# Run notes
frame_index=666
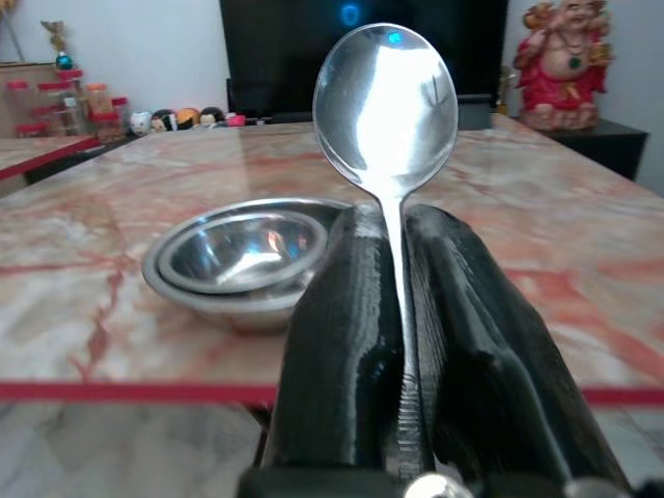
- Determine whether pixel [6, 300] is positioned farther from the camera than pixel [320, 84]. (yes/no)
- Yes.
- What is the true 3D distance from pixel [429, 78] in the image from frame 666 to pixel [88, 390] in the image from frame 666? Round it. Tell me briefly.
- Approximately 24 centimeters.
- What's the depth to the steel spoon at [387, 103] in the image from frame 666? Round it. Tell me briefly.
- Approximately 12 centimeters.
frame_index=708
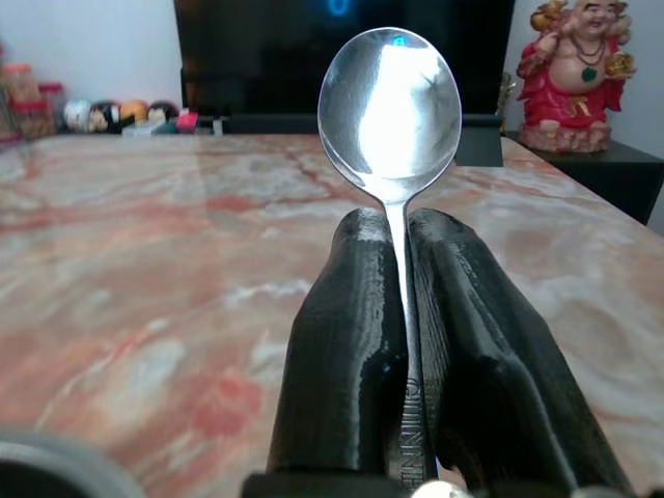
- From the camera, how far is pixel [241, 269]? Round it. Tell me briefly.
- The camera is 32 centimeters from pixel [241, 269].
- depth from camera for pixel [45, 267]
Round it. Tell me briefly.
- Approximately 33 centimeters.
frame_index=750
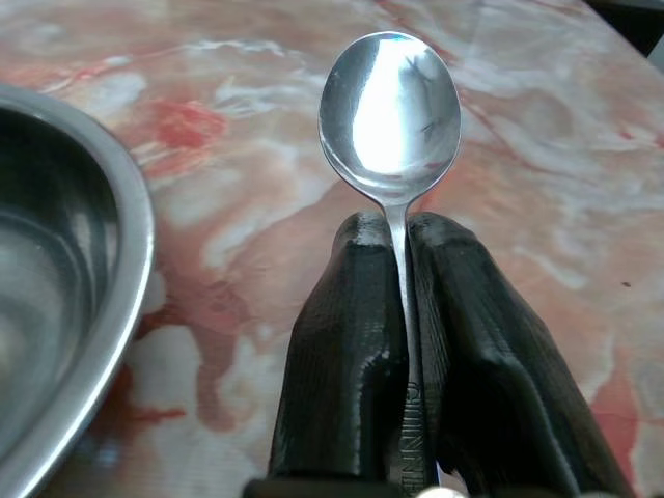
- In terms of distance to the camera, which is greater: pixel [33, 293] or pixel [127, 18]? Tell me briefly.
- The more distant is pixel [127, 18].
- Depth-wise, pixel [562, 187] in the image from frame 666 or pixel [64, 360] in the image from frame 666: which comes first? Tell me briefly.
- Pixel [64, 360] in the image from frame 666 is closer.
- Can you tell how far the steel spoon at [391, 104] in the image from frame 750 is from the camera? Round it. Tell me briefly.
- Depth: 12 centimeters.
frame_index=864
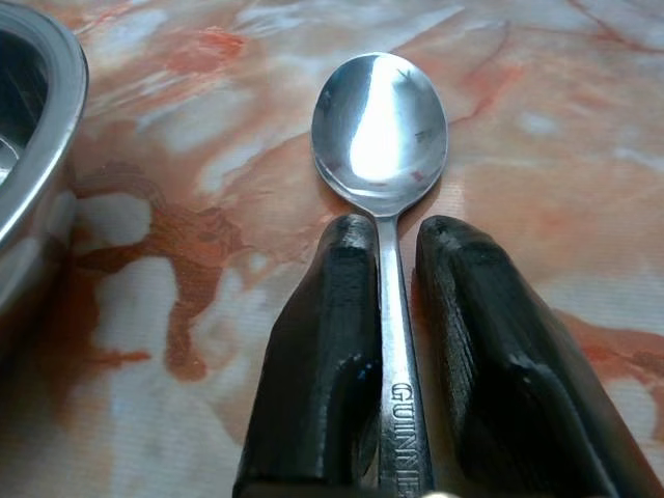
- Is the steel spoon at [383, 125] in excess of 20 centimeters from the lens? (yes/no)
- No.
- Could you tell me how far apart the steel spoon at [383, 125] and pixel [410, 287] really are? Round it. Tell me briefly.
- It comes to 5 centimeters.
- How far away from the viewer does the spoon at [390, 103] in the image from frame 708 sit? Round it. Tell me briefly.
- The camera is 12 centimeters from the spoon at [390, 103] in the image from frame 708.
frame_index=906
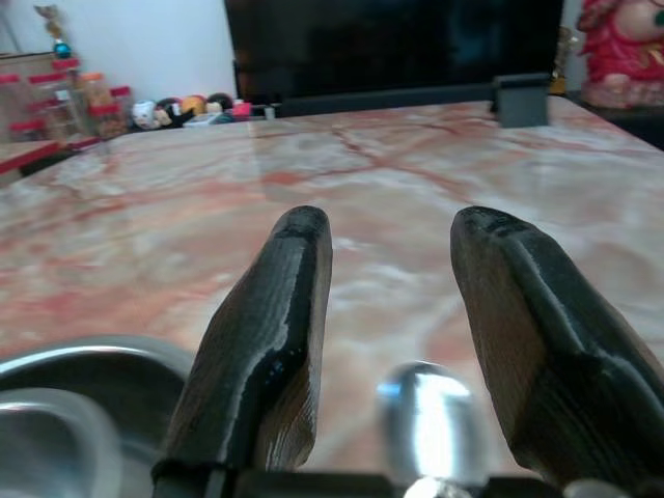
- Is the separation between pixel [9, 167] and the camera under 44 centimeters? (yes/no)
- No.
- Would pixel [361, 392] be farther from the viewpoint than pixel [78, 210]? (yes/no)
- No.
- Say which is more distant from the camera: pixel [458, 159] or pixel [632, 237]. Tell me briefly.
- That's pixel [458, 159].
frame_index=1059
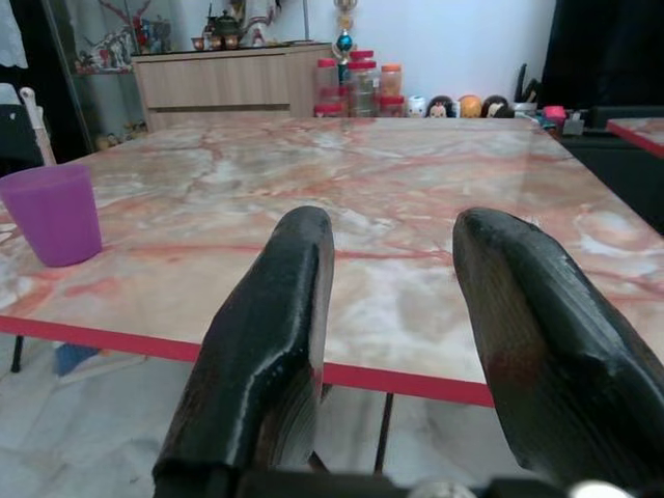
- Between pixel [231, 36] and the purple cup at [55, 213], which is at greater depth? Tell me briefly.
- Pixel [231, 36] is further away.
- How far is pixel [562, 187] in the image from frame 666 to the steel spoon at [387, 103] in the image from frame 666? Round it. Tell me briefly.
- 45 centimeters
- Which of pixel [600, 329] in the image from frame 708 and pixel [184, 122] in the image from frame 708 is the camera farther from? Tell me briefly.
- Pixel [184, 122] in the image from frame 708 is farther.
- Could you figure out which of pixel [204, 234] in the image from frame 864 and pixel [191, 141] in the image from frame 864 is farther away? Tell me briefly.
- I think pixel [191, 141] in the image from frame 864.
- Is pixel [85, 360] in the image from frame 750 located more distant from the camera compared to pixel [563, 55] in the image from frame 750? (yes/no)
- No.
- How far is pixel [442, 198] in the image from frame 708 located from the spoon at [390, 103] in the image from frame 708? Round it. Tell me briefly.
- 35 centimeters
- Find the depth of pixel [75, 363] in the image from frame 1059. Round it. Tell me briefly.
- Maybe 130 centimeters.
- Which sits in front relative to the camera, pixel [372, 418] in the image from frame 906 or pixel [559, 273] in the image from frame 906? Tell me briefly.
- Closer: pixel [559, 273] in the image from frame 906
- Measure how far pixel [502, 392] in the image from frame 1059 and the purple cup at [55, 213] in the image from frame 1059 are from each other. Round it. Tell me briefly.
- Around 39 centimeters.
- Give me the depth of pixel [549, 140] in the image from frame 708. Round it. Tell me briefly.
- 125 centimeters.
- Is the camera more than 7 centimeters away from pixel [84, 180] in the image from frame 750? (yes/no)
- Yes.
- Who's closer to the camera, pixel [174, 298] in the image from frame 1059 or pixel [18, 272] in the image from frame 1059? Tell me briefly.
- pixel [174, 298] in the image from frame 1059
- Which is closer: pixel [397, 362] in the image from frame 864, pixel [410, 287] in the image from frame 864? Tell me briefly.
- pixel [397, 362] in the image from frame 864
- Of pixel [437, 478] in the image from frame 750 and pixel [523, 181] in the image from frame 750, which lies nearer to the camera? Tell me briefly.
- Should be pixel [437, 478] in the image from frame 750.
